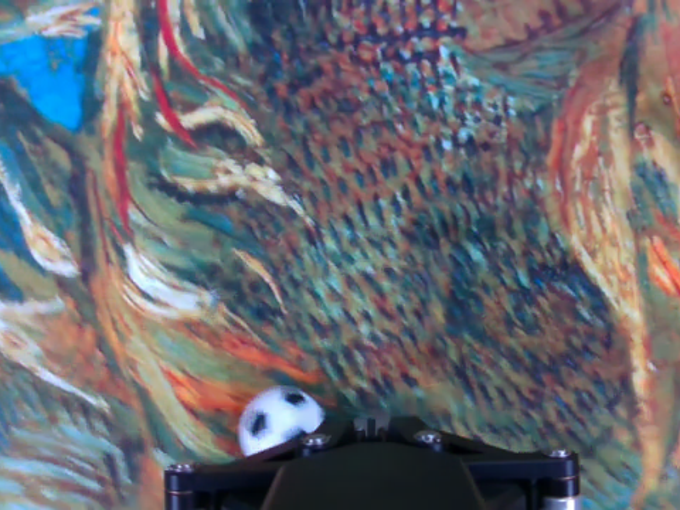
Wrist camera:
1. Guess how far pixel (x=169, y=410) is from the lens. Report lengths in meters.
about 0.296 m
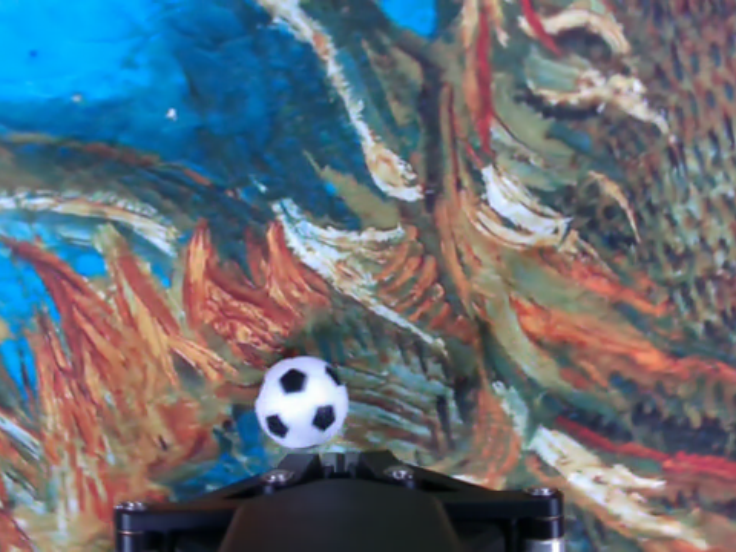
2. Guess how far pixel (x=388, y=243) is from the lens. Report lengths in meters.
about 0.285 m
